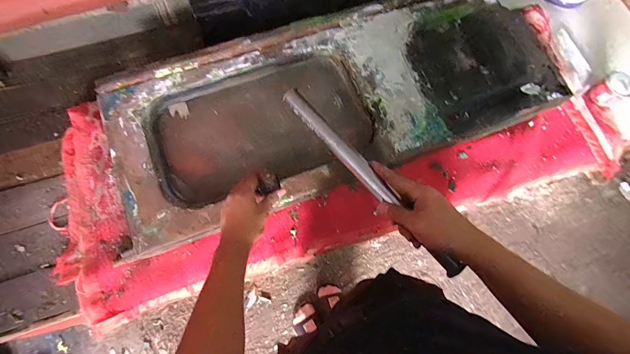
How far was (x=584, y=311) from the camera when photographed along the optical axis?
359 millimetres

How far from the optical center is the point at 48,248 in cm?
65.0

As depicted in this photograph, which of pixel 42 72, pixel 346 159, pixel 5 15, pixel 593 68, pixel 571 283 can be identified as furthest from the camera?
pixel 571 283

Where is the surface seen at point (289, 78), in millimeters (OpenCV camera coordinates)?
(-59, -223, 730)

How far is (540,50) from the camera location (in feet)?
2.650

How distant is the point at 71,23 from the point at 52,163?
31.5 cm

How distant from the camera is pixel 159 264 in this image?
641mm

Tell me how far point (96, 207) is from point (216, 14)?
0.484 m

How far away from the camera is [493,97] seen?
74.7cm

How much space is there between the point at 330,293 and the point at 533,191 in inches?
38.89

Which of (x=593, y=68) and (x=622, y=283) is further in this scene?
(x=622, y=283)

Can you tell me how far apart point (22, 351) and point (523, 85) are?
1.860 meters

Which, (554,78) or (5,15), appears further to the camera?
(554,78)

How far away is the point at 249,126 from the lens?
2.334 feet

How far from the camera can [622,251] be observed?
149.7 centimetres

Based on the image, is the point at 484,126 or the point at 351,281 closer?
the point at 484,126

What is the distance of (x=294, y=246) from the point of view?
0.690 meters

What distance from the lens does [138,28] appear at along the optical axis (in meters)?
0.787

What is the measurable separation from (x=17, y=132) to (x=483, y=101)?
1138 mm

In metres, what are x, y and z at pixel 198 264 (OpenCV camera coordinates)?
(-0.241, 0.179, 0.660)

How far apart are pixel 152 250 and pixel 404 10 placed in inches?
30.34

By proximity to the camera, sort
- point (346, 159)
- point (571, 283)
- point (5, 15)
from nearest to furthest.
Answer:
1. point (346, 159)
2. point (5, 15)
3. point (571, 283)

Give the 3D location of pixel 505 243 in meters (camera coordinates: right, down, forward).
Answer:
(0.799, 0.281, 1.415)
